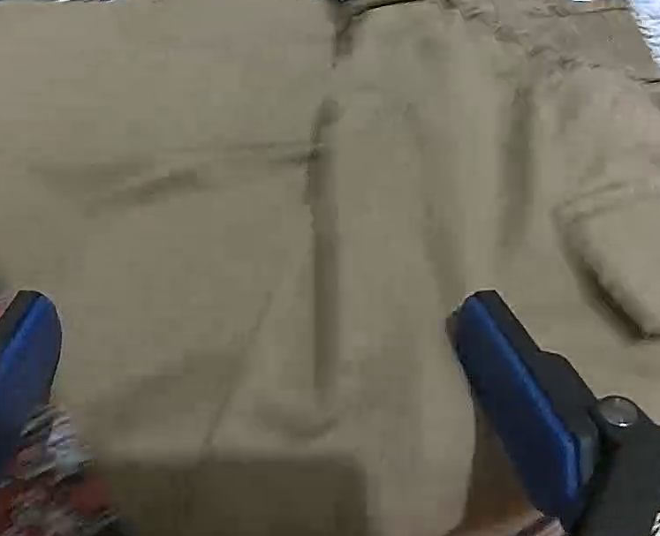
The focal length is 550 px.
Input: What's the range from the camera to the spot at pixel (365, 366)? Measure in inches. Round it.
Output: Close to 4 inches.
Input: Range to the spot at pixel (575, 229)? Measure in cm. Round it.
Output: About 14 centimeters from the camera.
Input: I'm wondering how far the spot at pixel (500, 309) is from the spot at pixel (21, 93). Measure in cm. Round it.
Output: Approximately 13 centimeters.
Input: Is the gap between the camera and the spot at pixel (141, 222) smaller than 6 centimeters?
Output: Nope
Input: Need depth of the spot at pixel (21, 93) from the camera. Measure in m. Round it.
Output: About 0.13 meters.
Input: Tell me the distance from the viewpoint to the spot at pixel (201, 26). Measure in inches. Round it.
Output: About 6 inches.
